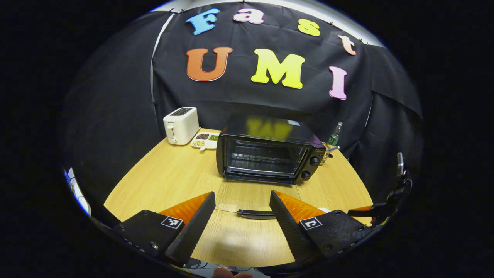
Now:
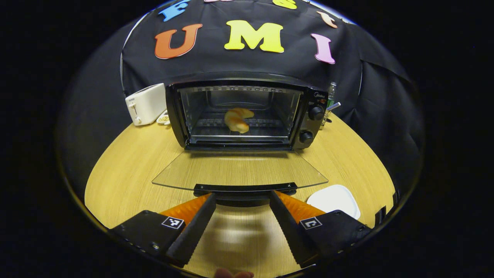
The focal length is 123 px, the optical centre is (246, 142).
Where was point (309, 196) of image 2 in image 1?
hidden
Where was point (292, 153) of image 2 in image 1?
[294, 184]
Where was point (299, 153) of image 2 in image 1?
[299, 184]
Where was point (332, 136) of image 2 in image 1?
[329, 171]
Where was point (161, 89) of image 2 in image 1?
[193, 113]
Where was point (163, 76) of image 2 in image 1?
[193, 97]
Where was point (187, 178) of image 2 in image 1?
[222, 198]
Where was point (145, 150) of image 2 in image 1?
[184, 169]
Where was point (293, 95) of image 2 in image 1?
[302, 148]
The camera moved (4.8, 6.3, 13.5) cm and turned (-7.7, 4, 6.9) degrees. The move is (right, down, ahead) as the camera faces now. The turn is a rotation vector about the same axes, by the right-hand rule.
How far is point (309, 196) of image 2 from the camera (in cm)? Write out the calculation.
Same point in image 1: hidden, so can't triangulate
Depth ≈ 19.7 cm
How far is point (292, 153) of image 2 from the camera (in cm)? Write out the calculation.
Same point in image 1: (294, 184)
Lens distortion: too large to triangulate
Depth ≈ 29.4 cm
